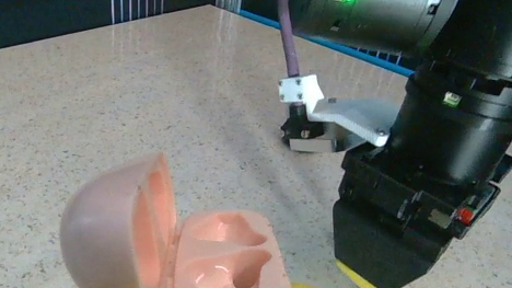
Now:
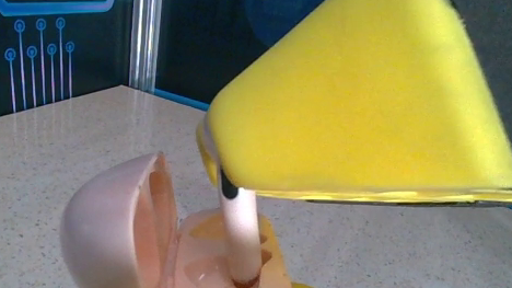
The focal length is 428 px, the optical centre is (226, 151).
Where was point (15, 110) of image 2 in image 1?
[114, 21]
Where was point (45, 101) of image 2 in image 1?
[139, 15]
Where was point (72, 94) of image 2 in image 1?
[163, 10]
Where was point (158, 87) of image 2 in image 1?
[243, 7]
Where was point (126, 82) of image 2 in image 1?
[213, 2]
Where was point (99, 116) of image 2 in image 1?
[187, 32]
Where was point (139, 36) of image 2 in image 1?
out of view
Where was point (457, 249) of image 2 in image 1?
out of view
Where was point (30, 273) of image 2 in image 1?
[131, 153]
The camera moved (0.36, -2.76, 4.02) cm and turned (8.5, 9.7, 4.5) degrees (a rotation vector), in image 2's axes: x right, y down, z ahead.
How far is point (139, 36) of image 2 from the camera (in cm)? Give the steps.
Match in image 1: out of view, so can't triangulate
Estimated depth ≈ 80.8 cm
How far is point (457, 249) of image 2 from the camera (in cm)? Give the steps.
Match in image 1: out of view, so can't triangulate
Estimated depth ≈ 46.1 cm
